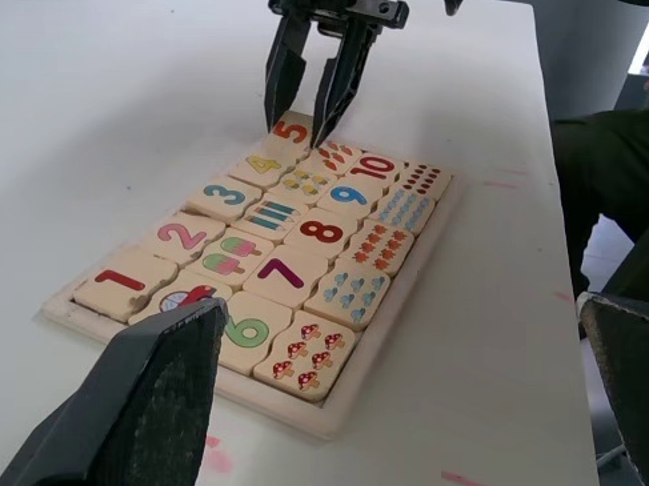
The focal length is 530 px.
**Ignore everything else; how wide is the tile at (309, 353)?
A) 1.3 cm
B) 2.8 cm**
B) 2.8 cm

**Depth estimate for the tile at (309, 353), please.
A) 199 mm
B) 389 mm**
A) 199 mm

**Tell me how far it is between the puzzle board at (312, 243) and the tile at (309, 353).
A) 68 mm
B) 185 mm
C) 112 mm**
A) 68 mm

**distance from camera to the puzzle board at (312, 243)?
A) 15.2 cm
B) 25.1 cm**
B) 25.1 cm

